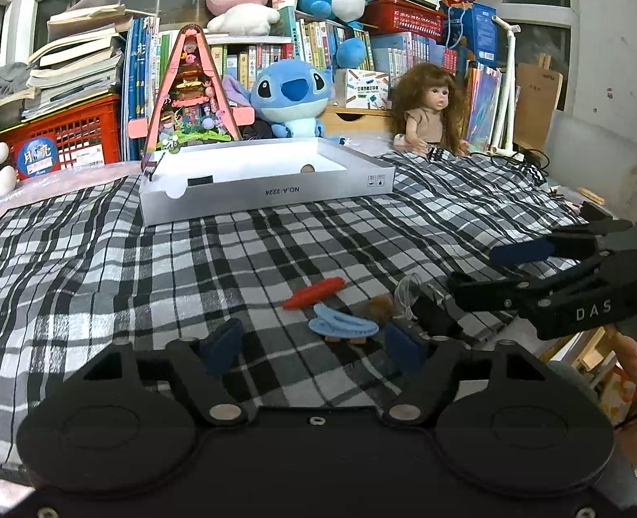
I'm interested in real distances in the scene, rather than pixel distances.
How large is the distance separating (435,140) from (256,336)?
64.7 cm

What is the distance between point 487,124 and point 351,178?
2.319 feet

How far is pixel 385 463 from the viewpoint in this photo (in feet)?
0.149

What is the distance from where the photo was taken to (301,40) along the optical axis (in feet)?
1.879

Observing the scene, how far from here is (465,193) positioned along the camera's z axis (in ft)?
1.393

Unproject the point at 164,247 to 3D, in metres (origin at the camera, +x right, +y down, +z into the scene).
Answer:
(-0.131, -0.009, 0.238)

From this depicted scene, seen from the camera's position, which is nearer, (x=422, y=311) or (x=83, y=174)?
(x=422, y=311)

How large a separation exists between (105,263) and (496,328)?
300 millimetres

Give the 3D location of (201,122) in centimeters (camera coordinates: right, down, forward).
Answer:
(-19.6, -22.8, 45.2)

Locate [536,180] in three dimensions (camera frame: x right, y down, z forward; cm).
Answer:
(45.0, -15.7, 49.8)

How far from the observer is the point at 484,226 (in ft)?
1.006

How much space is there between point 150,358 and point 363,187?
31.9cm

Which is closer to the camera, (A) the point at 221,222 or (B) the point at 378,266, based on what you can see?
(B) the point at 378,266

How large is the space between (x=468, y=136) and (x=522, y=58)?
0.410 meters

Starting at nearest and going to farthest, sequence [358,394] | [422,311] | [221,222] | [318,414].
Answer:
[318,414] → [358,394] → [422,311] → [221,222]

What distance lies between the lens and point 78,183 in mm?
374

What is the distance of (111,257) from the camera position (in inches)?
8.37

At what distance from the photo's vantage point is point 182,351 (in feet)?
0.283

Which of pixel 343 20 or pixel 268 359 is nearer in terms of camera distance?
pixel 268 359

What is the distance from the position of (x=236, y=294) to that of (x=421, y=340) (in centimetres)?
12.8

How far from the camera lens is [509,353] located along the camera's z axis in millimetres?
79

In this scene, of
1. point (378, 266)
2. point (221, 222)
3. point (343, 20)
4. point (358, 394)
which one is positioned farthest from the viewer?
point (343, 20)

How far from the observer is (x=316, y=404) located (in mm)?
135
